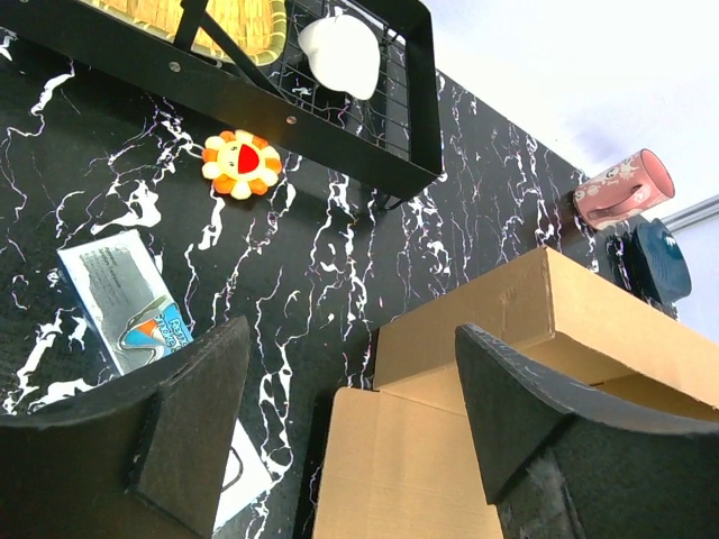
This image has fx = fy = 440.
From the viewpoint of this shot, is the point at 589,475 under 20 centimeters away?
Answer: Yes.
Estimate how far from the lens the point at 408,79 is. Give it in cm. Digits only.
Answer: 55.1
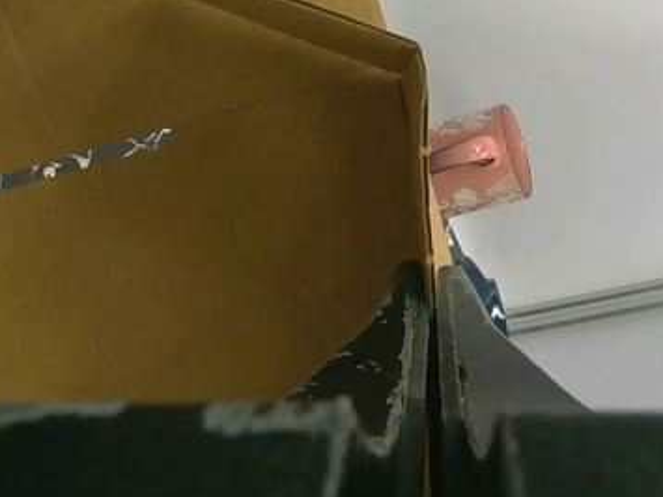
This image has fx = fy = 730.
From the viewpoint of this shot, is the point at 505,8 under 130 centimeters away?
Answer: Yes.
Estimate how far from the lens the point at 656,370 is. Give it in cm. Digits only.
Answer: 76.3
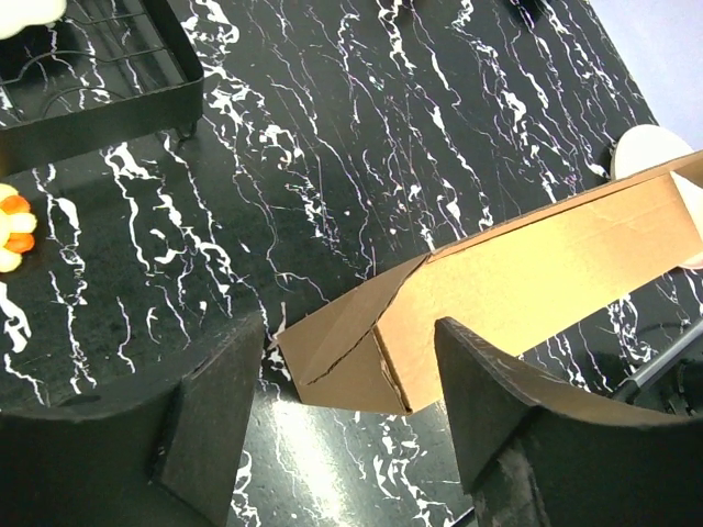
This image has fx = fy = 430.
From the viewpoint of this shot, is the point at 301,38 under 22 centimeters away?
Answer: No.
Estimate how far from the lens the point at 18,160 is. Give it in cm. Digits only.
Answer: 28.2
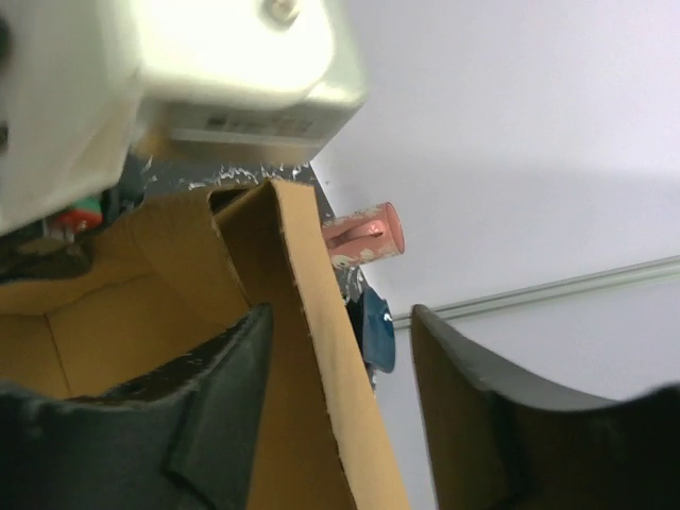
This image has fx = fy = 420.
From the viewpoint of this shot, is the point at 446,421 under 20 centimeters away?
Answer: Yes.
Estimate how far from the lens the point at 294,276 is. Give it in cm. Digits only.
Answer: 13.3
